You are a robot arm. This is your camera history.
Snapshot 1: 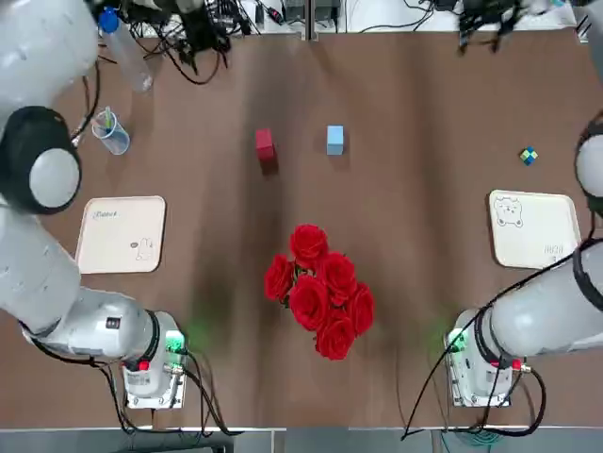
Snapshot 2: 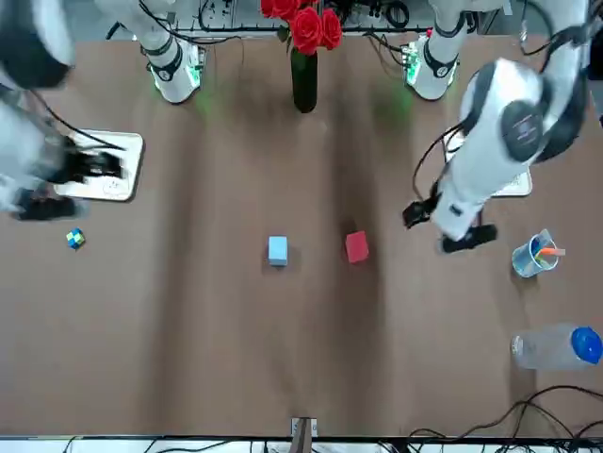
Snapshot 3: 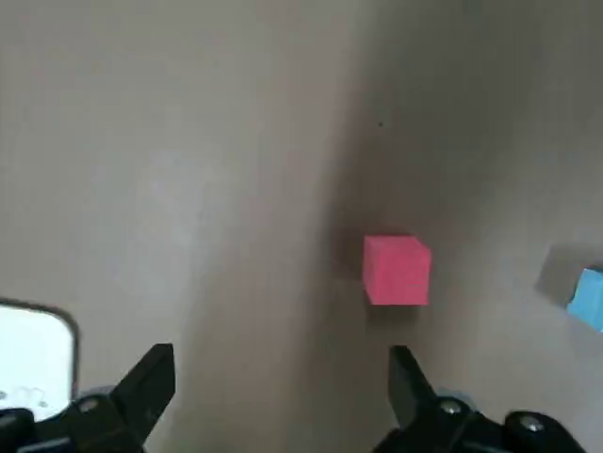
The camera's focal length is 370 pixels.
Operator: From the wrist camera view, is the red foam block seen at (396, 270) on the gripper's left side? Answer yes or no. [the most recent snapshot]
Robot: No
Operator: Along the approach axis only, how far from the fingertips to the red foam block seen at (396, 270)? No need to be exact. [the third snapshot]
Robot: About 22 cm.
